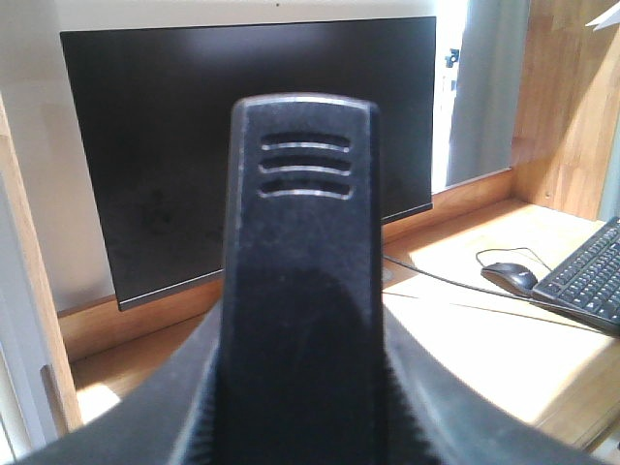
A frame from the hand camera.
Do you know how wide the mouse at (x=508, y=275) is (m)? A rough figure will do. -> 0.05 m
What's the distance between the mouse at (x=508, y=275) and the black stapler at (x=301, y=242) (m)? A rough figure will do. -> 0.86 m
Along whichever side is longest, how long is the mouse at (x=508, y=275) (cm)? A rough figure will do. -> 8 cm
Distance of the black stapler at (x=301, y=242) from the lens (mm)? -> 99 mm
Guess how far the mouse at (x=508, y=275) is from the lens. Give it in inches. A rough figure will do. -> 34 in
